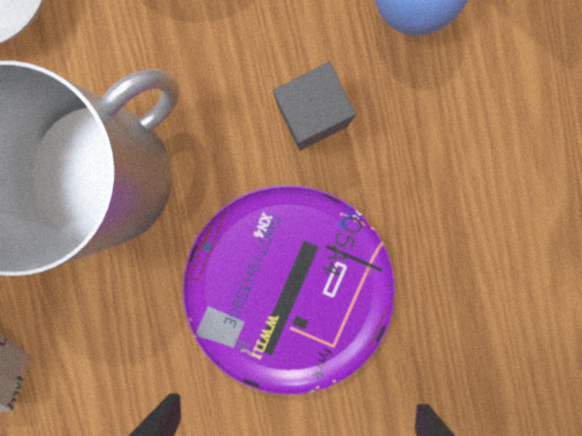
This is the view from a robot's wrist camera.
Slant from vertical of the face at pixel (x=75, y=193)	90 deg
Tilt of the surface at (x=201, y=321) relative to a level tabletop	27 deg
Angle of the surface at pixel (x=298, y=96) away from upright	90 deg
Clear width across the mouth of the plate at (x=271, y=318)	0.138 m
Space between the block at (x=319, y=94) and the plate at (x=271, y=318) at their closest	0.023 m
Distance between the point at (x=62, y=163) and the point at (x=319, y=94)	0.181 m
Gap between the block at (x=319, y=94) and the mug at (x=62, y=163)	0.054 m
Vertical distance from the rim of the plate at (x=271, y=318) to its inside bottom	0.009 m
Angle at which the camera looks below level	86 deg
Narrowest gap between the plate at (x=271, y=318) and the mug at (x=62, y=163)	0.030 m
